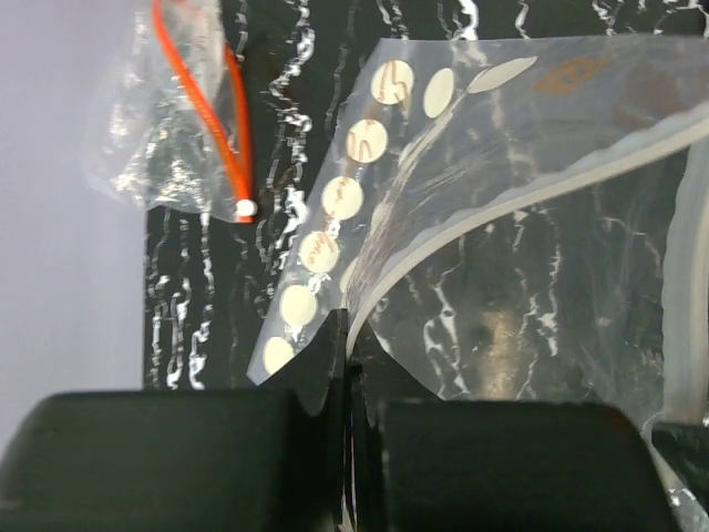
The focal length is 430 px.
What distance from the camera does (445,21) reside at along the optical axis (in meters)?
0.318

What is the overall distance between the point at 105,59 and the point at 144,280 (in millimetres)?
272

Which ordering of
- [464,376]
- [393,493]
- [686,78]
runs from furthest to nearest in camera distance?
[464,376]
[686,78]
[393,493]

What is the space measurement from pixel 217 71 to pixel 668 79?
14.85 inches

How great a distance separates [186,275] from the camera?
46.9cm

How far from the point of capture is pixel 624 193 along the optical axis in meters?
0.252

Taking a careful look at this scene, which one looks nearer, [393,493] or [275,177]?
[393,493]

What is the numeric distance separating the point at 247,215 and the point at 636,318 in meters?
0.321

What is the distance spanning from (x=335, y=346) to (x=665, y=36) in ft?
0.894

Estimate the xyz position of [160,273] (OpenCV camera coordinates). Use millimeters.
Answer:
(-226, 4, 496)

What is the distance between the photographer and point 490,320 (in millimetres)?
290

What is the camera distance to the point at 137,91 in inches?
18.18

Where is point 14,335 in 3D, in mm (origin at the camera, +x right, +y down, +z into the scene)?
(-350, 67, 438)

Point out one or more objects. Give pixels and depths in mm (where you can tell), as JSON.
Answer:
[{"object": "dotted zip-top bag", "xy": [520, 298], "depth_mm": 281}, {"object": "pale zipper", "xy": [520, 200]}]

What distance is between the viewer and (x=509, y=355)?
0.928 feet

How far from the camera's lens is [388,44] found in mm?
343

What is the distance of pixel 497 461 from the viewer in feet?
0.104

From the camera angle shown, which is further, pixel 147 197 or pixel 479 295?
pixel 147 197
